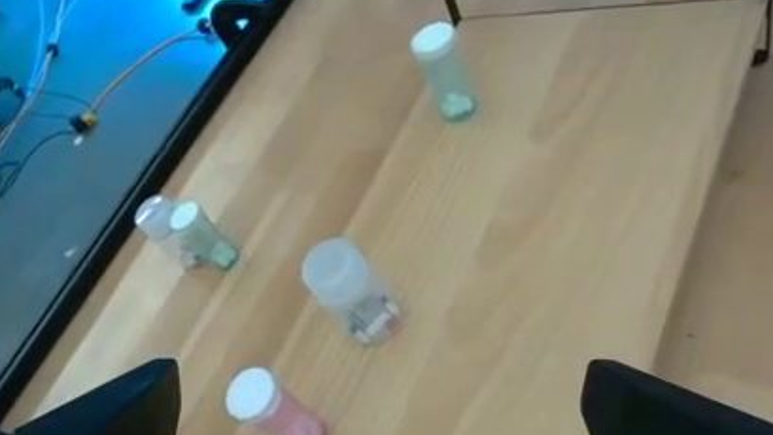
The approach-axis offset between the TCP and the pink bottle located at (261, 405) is 6 inches.
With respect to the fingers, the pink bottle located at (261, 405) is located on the left.
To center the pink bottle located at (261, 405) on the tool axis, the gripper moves 2 inches left and 4 inches down.
